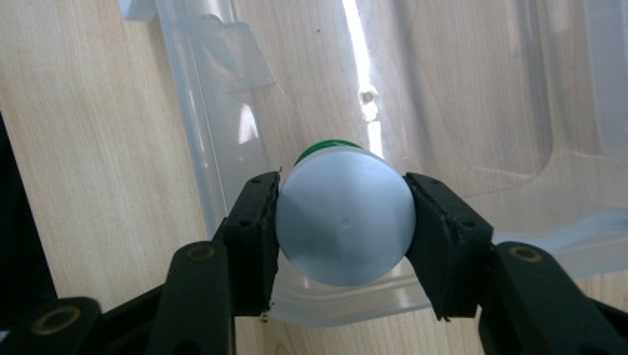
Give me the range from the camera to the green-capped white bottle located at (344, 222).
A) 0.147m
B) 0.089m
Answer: B
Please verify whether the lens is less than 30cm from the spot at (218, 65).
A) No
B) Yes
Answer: B
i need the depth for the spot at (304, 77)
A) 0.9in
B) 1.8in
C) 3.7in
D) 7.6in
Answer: D
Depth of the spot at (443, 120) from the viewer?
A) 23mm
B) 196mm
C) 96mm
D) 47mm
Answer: B
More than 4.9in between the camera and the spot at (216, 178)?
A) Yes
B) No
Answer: A
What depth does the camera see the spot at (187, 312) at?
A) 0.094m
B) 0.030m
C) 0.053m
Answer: C
